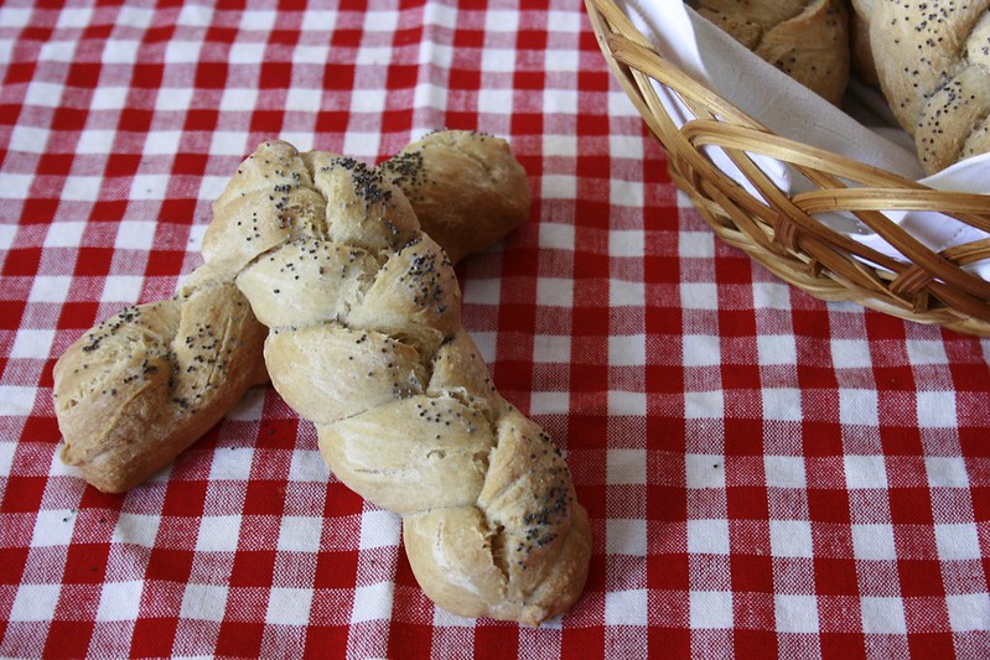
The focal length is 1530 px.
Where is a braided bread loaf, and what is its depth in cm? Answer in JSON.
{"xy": [400, 383], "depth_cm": 40.4}
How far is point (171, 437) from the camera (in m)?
0.430
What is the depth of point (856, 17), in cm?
48.5
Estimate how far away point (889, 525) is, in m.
0.428
